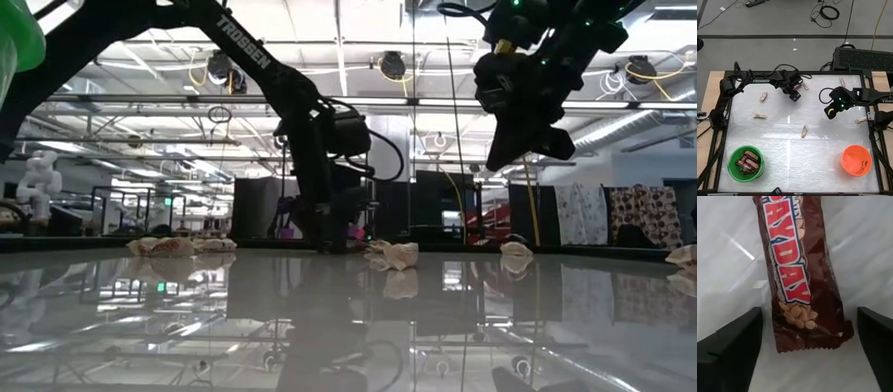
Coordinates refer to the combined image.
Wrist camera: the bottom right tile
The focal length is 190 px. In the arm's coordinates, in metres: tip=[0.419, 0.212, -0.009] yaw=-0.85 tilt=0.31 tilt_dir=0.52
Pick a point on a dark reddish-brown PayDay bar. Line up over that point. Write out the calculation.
Dark reddish-brown PayDay bar: pixel (799, 266)
Going straight down, the gripper lands at: (809, 319)
Error right in the image ≈ -0.008 m
Error up in the image ≈ 0.029 m
Image right, in the arm's axes = (cos(yaw), sin(yaw)) = (cos(-0.85), sin(-0.85)) = (0.660, -0.751)
Image up, in the arm's axes = (-sin(yaw), cos(yaw)) = (0.751, 0.660)
Move = error right × image right + error up × image up = -0.008 × (0.660, -0.751) + 0.029 × (0.751, 0.660) = (0.016, 0.025) m
Target = tip + move = (0.419, 0.212) + (0.016, 0.025) = (0.435, 0.237) m
Distance to move = √(0.016² + 0.025²) = 0.030 m
Already lined up (within 0.02 m)? 0.030 ≥ 0.02, so no
